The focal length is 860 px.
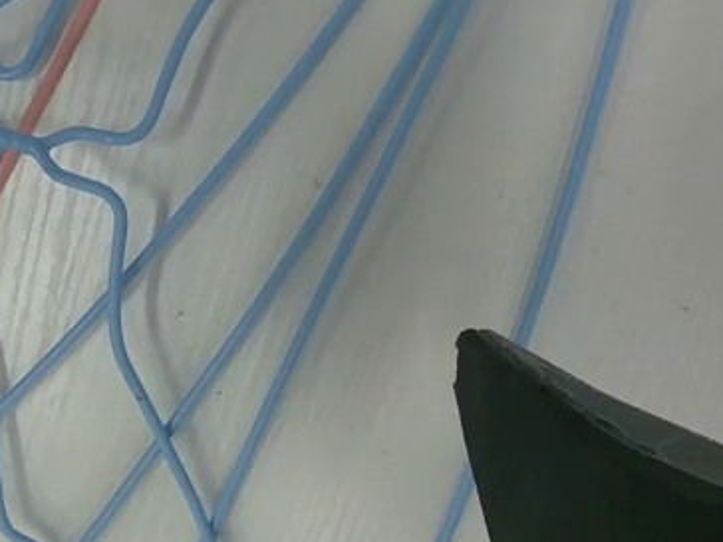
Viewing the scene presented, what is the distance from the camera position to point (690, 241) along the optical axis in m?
0.261

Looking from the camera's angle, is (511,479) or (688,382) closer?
(511,479)

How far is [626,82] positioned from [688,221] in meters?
0.043

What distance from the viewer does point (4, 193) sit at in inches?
9.99

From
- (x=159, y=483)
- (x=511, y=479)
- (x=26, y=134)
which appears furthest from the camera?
(x=159, y=483)

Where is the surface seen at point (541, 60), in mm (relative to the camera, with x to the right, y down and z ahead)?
(49, -60, 252)

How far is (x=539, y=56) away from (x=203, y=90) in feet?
0.316

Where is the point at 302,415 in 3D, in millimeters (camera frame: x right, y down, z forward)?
(-19, 45, 267)

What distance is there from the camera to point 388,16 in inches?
9.80

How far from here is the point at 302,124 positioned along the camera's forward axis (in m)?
0.253

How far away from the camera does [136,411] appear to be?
0.872ft

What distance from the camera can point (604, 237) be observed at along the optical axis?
261mm

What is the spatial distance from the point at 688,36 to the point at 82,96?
173 mm

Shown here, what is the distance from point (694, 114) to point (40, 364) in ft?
0.668

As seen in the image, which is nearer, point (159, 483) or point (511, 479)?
point (511, 479)

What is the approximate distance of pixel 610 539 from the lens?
9.8cm

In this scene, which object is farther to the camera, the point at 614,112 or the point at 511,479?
the point at 614,112

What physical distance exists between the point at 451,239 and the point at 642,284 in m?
0.055

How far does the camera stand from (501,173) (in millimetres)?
257

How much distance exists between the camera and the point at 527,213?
0.259 m

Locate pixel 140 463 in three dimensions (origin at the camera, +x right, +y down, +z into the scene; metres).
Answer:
(-0.071, 0.061, 0.267)

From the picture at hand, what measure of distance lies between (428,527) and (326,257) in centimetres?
9.0

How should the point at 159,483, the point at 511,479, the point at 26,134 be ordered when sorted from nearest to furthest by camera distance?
the point at 511,479 < the point at 26,134 < the point at 159,483
